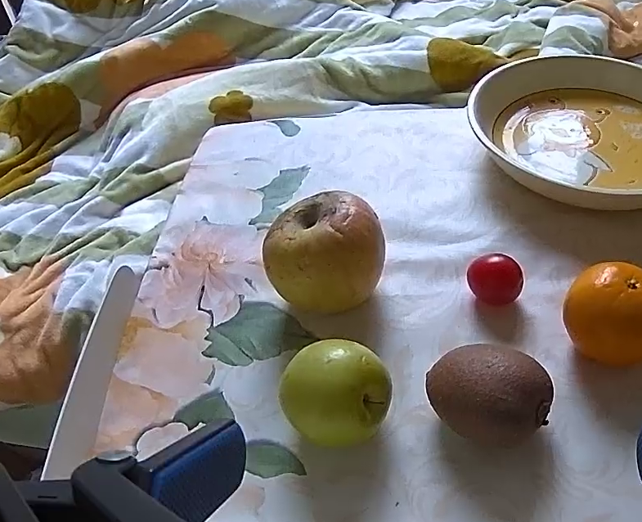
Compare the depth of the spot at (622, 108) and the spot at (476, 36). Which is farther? Comparing the spot at (622, 108) with the spot at (476, 36), the object at greater depth is the spot at (476, 36).
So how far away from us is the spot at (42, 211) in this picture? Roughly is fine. Seen from the camera, the spot at (42, 211) lies at a depth of 82 cm.
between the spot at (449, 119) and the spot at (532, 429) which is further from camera From the camera's viewpoint, the farther of the spot at (449, 119) and the spot at (532, 429) is the spot at (449, 119).
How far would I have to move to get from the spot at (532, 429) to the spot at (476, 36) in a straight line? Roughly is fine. The actual distance between the spot at (532, 429) and the spot at (476, 36) is close to 87 cm.
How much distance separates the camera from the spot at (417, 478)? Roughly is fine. The spot at (417, 478) sits 28 cm from the camera.
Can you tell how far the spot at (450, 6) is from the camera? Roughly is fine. The camera sees the spot at (450, 6) at a depth of 108 cm.
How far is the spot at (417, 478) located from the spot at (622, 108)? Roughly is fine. From the spot at (417, 478) to the spot at (622, 108) it is 36 cm.
